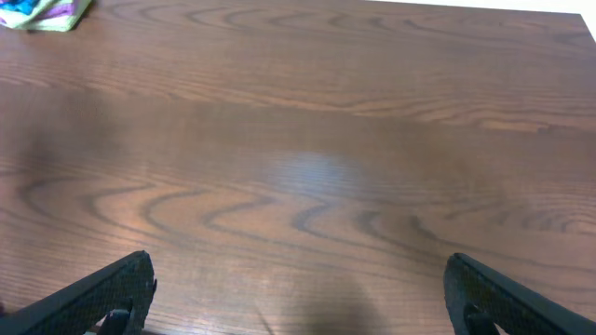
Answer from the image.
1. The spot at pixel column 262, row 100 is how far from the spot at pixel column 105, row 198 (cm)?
30.7 cm
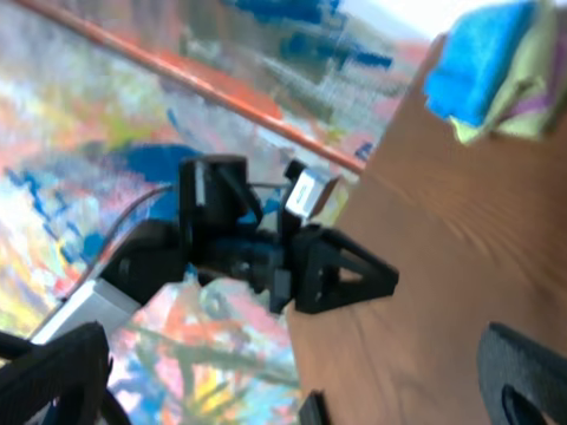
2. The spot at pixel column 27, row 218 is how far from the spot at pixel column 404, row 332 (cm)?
113.0 cm
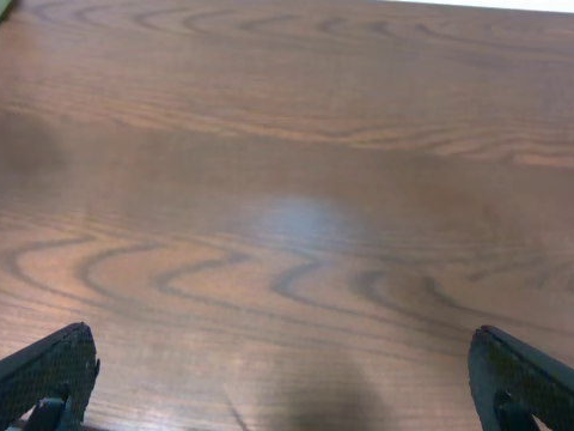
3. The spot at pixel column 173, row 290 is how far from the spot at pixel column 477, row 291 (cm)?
34.7 cm
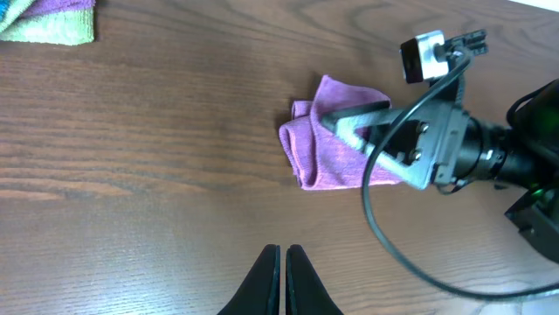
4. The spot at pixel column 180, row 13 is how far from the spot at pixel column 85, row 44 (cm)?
11.1 cm
